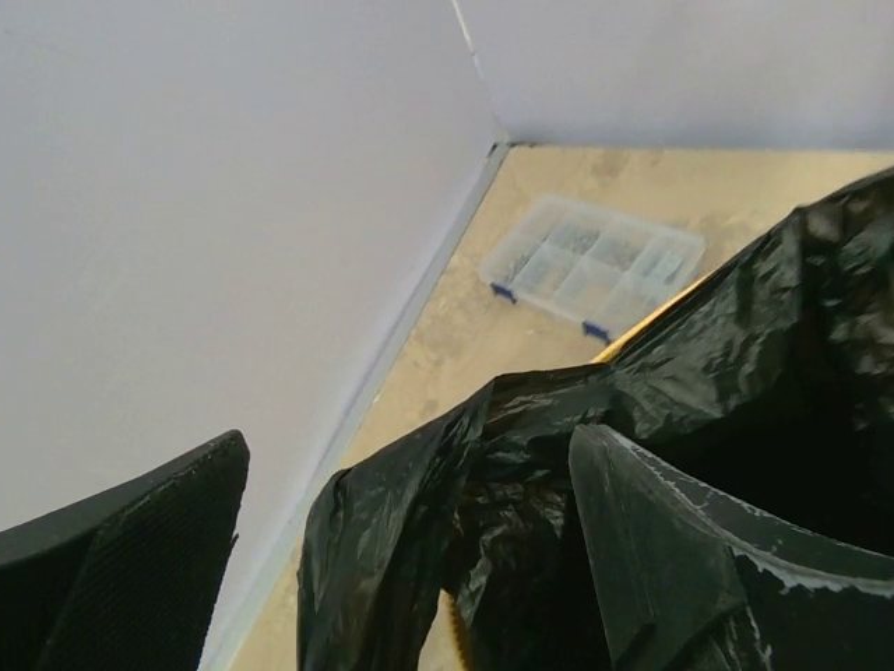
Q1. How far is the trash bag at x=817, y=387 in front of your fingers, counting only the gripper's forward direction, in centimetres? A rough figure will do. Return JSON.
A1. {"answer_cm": 5}

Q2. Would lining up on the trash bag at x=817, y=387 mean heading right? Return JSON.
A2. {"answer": true}

